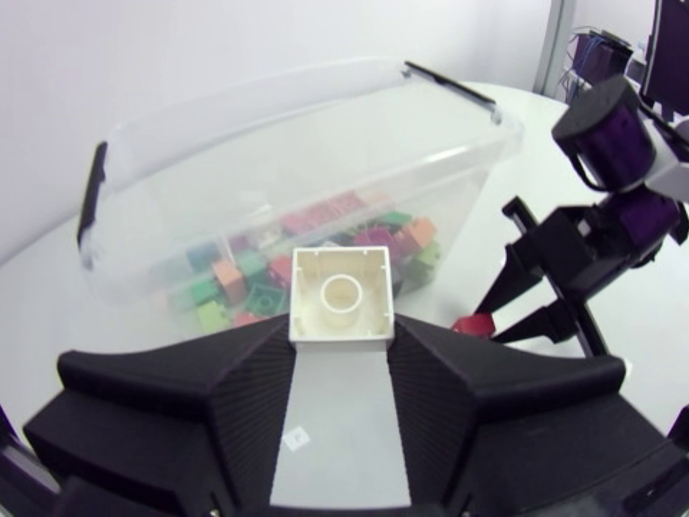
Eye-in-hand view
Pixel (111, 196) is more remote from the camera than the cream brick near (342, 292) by 0.054 m.
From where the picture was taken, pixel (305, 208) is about 0.137 m away.
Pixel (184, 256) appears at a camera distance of 0.118 m.
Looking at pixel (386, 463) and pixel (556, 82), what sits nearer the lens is pixel (386, 463).
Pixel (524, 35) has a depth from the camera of 0.879 m.
